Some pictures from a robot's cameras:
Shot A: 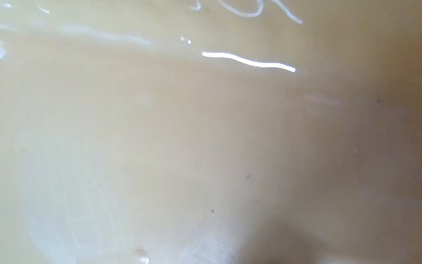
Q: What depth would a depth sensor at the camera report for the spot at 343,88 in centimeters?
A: Around 8.7 cm.
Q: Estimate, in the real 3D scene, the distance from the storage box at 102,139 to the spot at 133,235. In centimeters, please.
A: roughly 3.2 cm
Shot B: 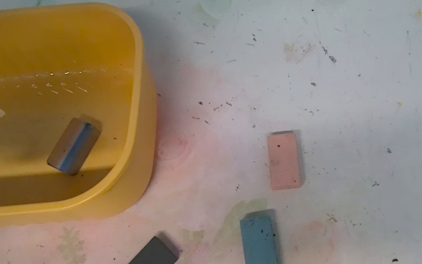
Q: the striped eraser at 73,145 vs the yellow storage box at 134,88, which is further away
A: It's the striped eraser.
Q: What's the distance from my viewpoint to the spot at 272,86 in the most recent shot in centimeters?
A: I'd estimate 31.4 cm.
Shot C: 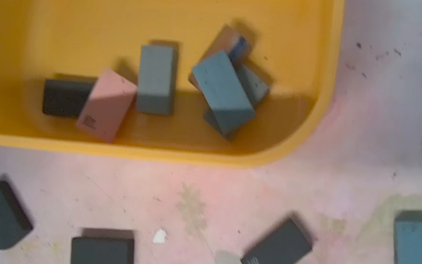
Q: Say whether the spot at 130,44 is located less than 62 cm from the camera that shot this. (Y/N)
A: Y
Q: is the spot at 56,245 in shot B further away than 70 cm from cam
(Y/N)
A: N
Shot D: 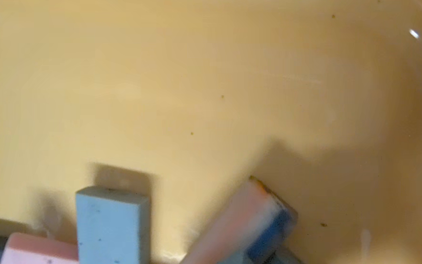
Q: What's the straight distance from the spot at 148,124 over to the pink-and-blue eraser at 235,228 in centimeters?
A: I get 4.9 cm.
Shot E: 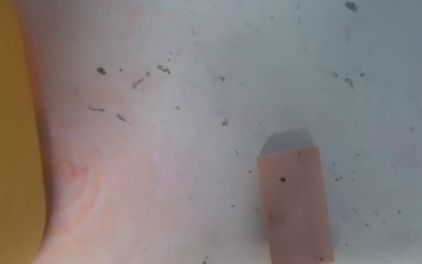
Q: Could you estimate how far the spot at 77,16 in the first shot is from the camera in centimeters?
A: About 11.0 cm.
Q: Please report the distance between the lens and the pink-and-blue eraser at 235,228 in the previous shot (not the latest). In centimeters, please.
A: The camera is 10.5 cm from the pink-and-blue eraser at 235,228 in the previous shot (not the latest).
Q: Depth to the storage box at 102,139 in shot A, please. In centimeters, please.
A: I'd estimate 11.5 cm.
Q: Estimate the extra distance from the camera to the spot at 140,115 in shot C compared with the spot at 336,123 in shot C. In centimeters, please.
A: Roughly 4.1 cm farther from the camera.
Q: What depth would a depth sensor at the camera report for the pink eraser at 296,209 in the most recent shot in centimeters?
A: The depth is 12.2 cm.
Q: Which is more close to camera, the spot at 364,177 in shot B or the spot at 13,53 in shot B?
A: The spot at 364,177 in shot B sits closer.
